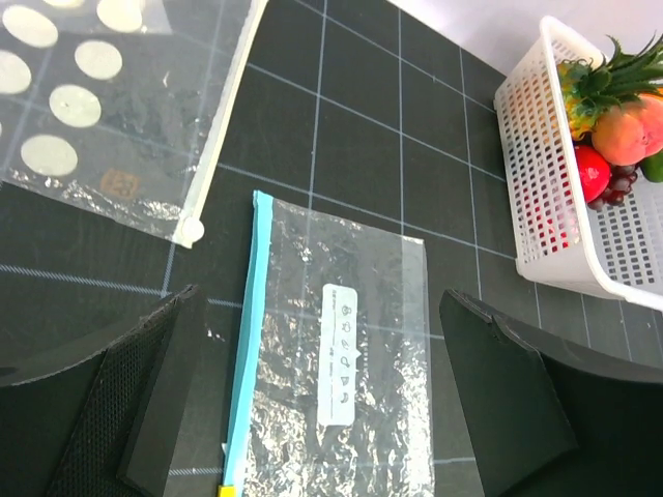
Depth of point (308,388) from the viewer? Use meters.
0.303
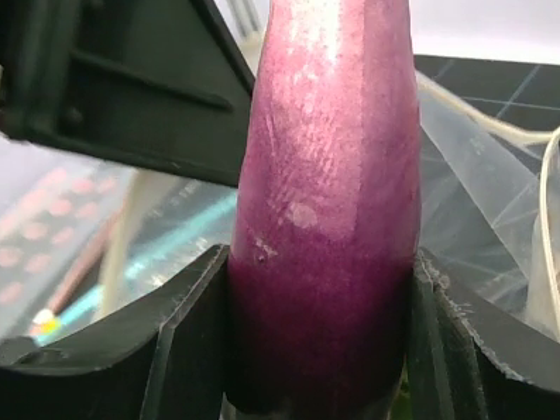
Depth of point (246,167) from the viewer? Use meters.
0.120
